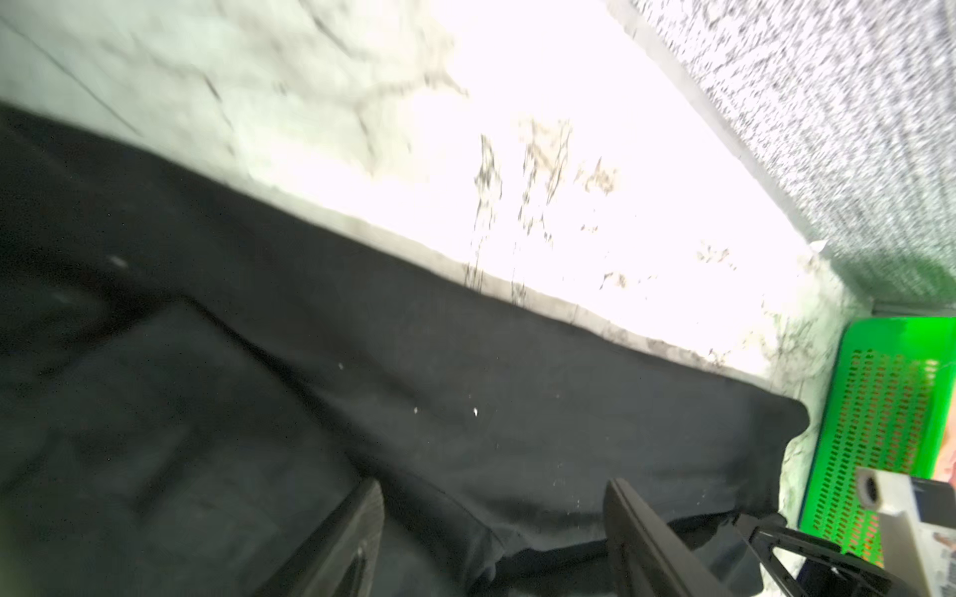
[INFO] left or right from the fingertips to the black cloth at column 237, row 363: left
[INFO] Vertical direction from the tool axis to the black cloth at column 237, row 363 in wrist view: up
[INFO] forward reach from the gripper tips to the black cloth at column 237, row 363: 2.2 cm
